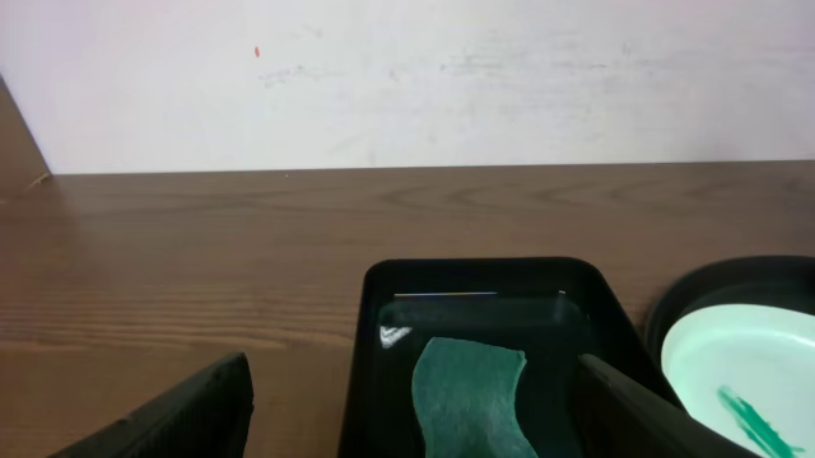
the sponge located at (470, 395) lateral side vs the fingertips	right
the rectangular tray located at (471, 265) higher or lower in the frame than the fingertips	higher
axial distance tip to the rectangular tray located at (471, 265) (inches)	8.8
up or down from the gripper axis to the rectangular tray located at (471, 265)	down
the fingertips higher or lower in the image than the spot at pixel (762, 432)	higher
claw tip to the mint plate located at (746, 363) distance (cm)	31.0
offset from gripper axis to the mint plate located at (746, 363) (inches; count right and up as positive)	9.3, -5.4
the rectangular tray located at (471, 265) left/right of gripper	right
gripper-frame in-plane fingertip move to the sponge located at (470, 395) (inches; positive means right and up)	1.4, -4.9
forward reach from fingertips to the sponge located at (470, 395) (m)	0.106
